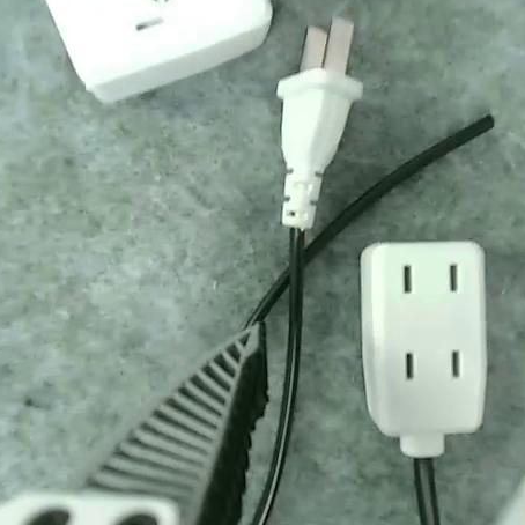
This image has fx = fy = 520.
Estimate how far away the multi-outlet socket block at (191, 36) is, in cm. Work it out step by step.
Real size ~ 4.8 cm
Edge pixels: (61, 36), (265, 36)
Size in pixels = 265 - 61 = 204 px
Distance = focal length * real size / size in pixels = 520 * 4.8 / 204 = 12.2 cm
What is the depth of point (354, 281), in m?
0.152
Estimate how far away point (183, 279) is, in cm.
14.8
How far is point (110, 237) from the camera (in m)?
0.145
